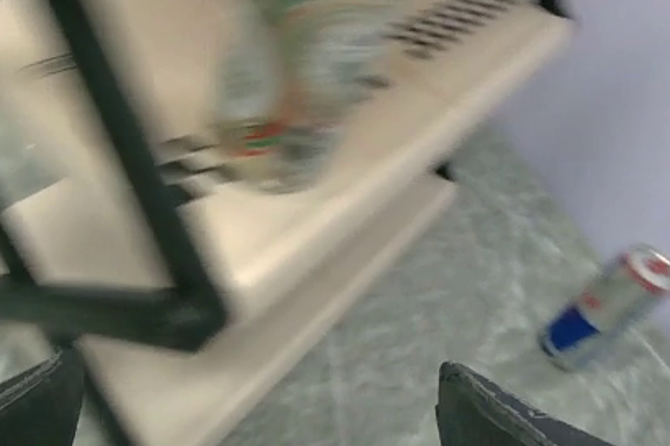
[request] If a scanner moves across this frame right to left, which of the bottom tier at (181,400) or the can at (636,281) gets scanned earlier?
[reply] The can
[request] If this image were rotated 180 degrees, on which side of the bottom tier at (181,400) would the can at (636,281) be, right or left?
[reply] Left
